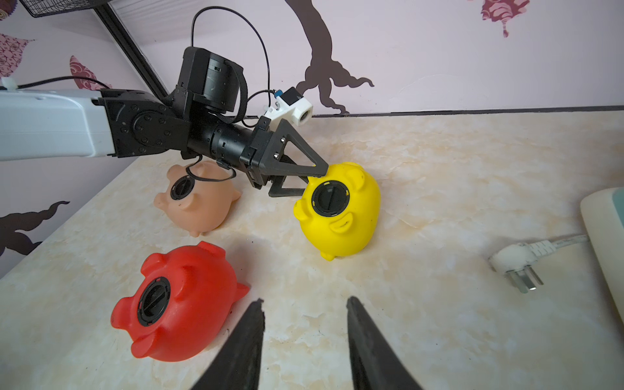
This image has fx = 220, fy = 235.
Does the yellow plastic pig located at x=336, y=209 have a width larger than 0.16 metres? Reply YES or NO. NO
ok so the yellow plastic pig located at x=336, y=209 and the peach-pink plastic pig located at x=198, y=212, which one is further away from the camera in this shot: the peach-pink plastic pig
